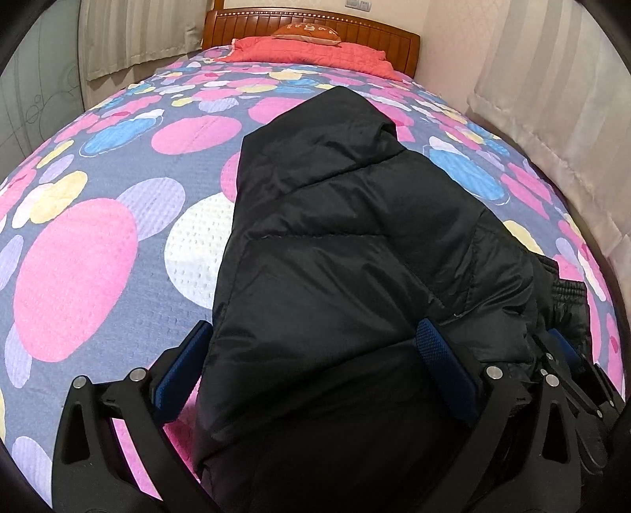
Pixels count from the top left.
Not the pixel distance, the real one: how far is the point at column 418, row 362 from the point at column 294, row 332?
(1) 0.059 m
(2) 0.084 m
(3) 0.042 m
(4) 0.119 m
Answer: 1
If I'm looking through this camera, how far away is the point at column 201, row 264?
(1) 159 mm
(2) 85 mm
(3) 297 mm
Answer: 1
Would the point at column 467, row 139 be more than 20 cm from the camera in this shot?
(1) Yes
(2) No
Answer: 1
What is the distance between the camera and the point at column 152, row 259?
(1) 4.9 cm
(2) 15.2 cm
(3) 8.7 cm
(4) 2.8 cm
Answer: 2
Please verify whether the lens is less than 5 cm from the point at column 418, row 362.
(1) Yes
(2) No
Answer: 2
